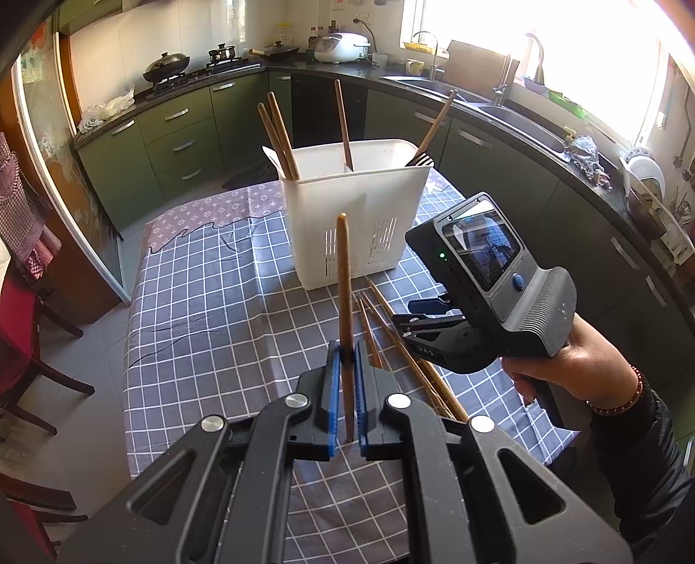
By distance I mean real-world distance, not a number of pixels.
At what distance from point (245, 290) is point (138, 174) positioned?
155.2cm

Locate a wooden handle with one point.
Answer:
[431, 130]

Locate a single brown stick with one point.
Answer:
(342,125)

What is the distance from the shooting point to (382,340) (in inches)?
11.47

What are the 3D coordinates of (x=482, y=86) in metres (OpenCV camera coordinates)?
(0.660, -0.947, 0.890)

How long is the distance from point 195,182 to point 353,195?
1.75m

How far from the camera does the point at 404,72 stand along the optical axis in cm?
109.2

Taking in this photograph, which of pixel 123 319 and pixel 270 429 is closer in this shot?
pixel 270 429

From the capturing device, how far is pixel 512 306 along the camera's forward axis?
0.14m

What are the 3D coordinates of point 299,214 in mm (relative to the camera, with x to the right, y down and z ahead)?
(-39, -60, 224)

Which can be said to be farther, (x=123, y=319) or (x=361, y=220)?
(x=123, y=319)

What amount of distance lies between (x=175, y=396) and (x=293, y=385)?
5.46 inches

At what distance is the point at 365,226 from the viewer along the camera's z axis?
0.869 ft

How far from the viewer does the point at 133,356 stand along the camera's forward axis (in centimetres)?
25.2

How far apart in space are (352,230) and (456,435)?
22.0cm

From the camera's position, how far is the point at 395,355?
0.28 m

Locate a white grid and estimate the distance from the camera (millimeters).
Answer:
(209, 304), 307 millimeters

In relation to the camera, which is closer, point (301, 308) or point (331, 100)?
point (301, 308)

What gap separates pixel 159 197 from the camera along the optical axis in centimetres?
137.3

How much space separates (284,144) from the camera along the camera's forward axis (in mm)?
167
